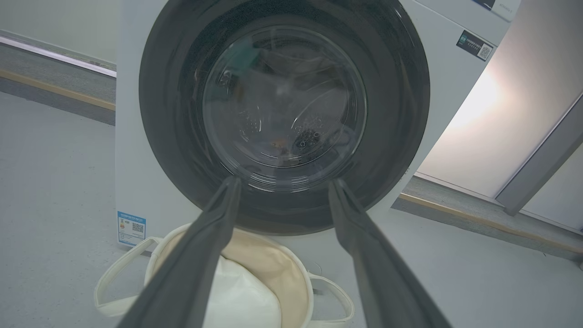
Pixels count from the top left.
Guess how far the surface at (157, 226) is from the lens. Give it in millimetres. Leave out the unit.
552
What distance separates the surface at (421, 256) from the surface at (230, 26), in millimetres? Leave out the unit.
1171
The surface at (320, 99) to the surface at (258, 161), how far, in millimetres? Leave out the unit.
192
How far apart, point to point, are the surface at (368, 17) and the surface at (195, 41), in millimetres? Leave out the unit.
264
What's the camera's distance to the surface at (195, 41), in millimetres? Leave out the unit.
352
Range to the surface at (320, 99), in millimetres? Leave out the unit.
430
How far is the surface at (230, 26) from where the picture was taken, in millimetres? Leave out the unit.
353
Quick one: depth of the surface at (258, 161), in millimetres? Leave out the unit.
506
